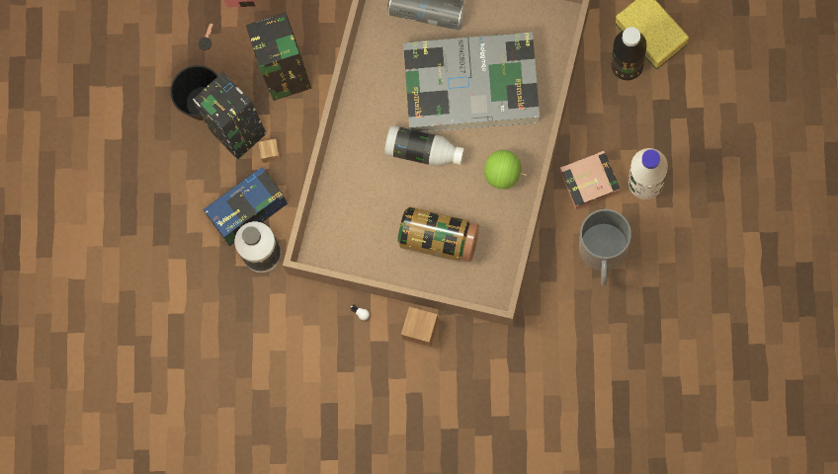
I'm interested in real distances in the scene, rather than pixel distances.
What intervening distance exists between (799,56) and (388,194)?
756 millimetres

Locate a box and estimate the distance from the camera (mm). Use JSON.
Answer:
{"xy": [229, 116], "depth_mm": 3545}

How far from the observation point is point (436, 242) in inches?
142.42

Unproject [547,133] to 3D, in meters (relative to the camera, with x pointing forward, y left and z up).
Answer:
(3.718, -0.224, 0.180)

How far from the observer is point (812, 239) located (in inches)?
143.92

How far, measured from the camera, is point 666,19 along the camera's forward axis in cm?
371.3

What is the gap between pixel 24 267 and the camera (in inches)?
146.41

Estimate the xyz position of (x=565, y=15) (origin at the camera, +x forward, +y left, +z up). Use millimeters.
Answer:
(3763, -258, 391)

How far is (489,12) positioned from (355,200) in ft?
1.356

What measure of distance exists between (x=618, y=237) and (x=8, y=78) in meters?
1.115

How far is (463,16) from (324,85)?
273 mm

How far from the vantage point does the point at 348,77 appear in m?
3.759

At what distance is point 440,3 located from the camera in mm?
3725

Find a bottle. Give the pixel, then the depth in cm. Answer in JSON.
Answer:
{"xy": [628, 53], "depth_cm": 360.8}

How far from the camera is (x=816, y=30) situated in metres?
3.736

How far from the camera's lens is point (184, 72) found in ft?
12.154
